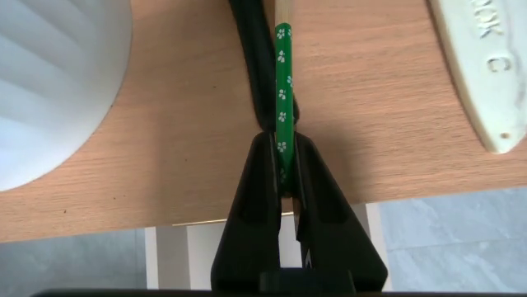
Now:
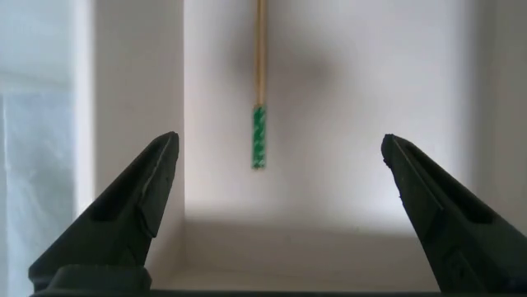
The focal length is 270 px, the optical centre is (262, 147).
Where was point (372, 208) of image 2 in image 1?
out of view
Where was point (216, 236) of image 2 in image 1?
out of view
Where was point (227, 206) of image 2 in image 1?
out of view
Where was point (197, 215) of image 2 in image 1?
out of view
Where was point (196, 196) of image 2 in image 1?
out of view
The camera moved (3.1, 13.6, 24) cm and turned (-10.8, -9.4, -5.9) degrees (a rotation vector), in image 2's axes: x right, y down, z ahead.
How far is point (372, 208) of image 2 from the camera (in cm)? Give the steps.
Same point in image 1: out of view, so can't triangulate
Depth ~ 29.3 cm
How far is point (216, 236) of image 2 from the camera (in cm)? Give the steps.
Same point in image 1: out of view, so can't triangulate
Depth ~ 34.0 cm
